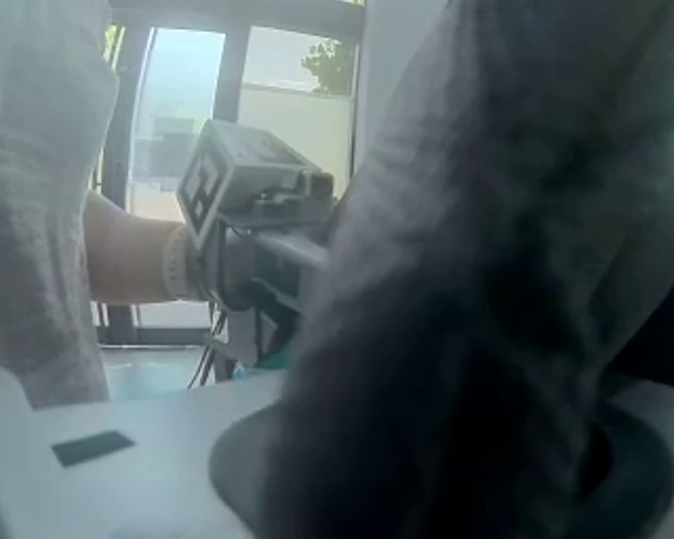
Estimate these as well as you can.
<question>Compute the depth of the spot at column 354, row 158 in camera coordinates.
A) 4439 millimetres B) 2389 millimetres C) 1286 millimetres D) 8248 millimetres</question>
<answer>B</answer>
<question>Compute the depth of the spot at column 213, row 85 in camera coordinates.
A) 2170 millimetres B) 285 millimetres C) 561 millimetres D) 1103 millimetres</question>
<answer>A</answer>
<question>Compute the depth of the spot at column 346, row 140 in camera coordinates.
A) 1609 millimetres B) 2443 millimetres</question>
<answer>B</answer>
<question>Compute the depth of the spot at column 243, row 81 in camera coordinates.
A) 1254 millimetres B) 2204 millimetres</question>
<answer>B</answer>
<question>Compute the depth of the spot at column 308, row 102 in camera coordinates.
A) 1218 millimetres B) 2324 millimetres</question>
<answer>B</answer>
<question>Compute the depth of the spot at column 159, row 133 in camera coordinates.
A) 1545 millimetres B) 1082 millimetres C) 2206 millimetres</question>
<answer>C</answer>
